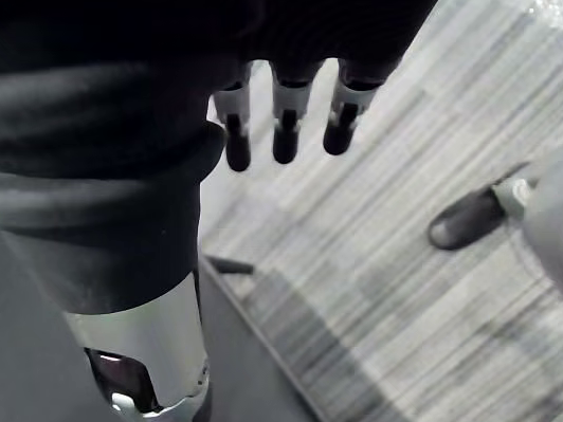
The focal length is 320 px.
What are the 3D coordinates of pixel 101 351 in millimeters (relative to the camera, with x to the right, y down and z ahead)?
(-36, 28, 63)

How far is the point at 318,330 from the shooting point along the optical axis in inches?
23.09

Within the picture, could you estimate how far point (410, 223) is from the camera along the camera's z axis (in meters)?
0.550

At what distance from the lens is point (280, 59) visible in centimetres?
7.7

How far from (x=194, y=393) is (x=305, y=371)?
1.851 feet

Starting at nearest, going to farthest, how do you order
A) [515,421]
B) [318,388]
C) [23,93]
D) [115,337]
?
[23,93], [115,337], [515,421], [318,388]

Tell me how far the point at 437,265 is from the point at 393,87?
1.070ft

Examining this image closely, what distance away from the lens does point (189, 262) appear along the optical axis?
0.069 meters

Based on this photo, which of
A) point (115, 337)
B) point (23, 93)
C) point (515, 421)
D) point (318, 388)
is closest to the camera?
point (23, 93)

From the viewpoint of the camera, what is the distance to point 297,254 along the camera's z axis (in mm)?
617

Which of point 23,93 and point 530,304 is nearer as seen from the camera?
point 23,93

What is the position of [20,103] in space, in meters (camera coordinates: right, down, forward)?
(-0.034, -0.014, 0.041)

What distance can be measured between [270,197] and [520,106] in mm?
443

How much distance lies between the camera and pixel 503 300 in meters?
0.488

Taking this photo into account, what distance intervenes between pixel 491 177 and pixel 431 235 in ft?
0.418

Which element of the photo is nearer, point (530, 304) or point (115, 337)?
point (115, 337)

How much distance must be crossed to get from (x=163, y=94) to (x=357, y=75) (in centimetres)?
6.9

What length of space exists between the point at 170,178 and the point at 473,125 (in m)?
0.590

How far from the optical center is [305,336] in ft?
1.949

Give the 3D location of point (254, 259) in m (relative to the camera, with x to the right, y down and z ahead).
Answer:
(-0.055, 0.099, 0.652)

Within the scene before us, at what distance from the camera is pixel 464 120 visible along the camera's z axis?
0.532 m

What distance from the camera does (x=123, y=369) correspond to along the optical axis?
0.215 ft

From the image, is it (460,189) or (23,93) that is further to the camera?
(460,189)
